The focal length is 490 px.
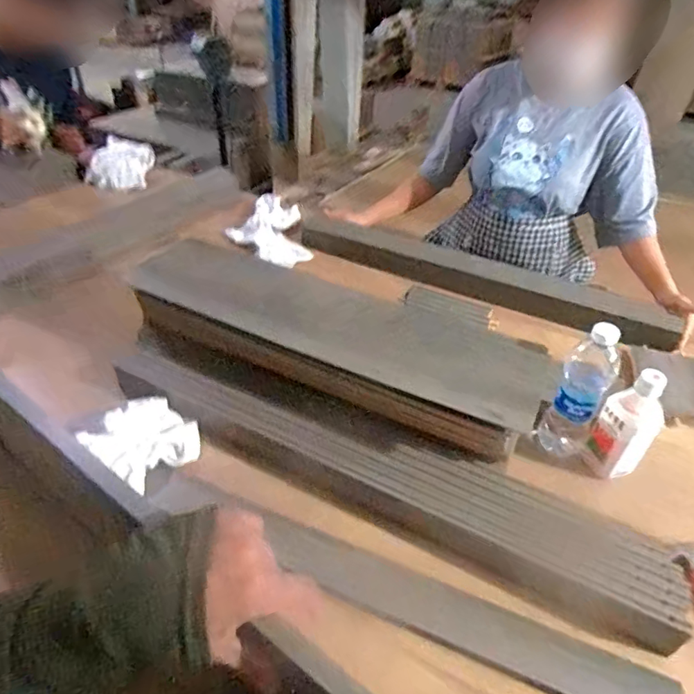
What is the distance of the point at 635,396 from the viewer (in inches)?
26.88

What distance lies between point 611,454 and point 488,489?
20.2 cm

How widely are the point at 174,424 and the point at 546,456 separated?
57.3 cm

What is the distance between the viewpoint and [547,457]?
2.555 feet

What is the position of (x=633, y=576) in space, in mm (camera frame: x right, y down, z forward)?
(324, 260, 559)

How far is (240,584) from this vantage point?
294 millimetres

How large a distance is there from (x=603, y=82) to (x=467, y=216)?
0.401 m

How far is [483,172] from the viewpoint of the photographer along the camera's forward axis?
1.179 m

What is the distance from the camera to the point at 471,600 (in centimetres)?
59.9

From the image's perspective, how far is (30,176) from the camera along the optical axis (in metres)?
1.460

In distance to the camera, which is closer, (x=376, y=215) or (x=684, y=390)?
(x=684, y=390)

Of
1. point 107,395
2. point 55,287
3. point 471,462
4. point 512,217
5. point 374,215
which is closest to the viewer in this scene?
point 471,462

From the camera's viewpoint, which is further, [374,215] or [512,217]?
[374,215]

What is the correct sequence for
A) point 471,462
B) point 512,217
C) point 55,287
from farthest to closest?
point 512,217
point 55,287
point 471,462

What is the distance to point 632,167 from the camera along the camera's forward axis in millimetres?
1076

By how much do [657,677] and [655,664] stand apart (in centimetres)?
1.3

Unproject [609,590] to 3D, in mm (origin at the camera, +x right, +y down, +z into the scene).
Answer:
(294, 272, 553)

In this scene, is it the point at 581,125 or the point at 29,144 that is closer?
the point at 581,125

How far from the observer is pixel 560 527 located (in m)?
0.608

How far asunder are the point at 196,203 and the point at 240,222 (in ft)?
0.455

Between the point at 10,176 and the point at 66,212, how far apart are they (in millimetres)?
401

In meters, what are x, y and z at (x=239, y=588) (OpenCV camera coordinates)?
(-0.064, 0.143, 0.294)

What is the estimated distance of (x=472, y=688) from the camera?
52.1 cm
